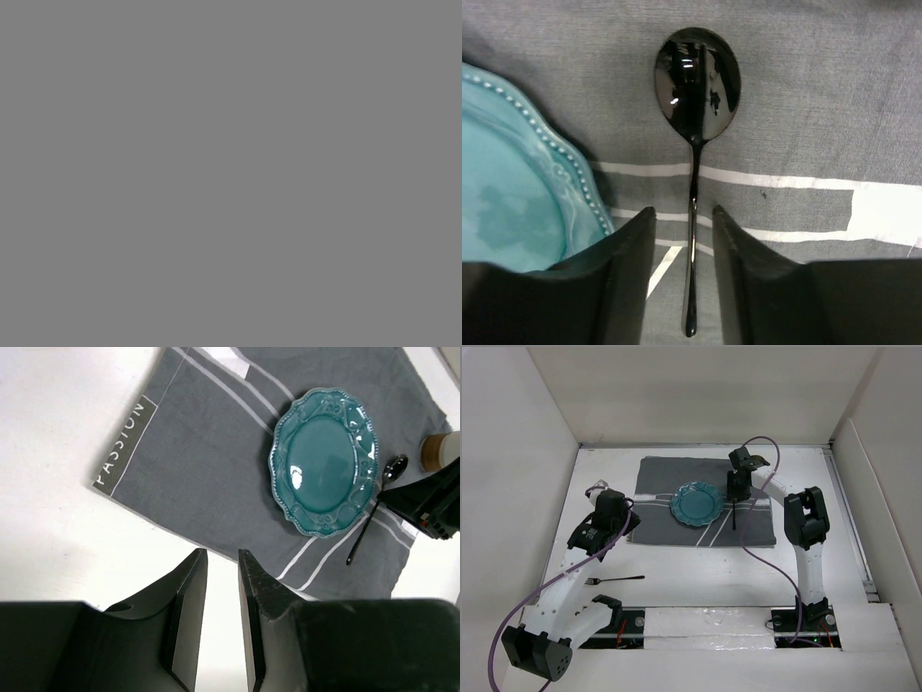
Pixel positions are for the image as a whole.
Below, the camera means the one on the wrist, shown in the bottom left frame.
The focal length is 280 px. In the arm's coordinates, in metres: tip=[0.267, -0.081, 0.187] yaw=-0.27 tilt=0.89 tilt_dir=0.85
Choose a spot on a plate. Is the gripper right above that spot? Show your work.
Plate: at (324, 462)
Spot straight below the gripper: (149, 522)
Error right in the picture ≈ 0.249 m
Error up in the picture ≈ 0.073 m
Picture right, in the arm's axes = (cos(yaw), sin(yaw)) = (cos(-0.27), sin(-0.27)) = (0.964, -0.267)
Picture up, in the arm's axes = (-sin(yaw), cos(yaw)) = (0.267, 0.964)
Move = error right × picture right + error up × picture up = 0.249 × (0.964, -0.267) + 0.073 × (0.267, 0.964) = (0.260, 0.004) m
Target = tip + move = (0.267, -0.081) + (0.260, 0.004) = (0.527, -0.077) m
Length of the move = √(0.260² + 0.004²) = 0.260 m
Lined up (within 0.02 m)? 0.260 ≥ 0.02, so no
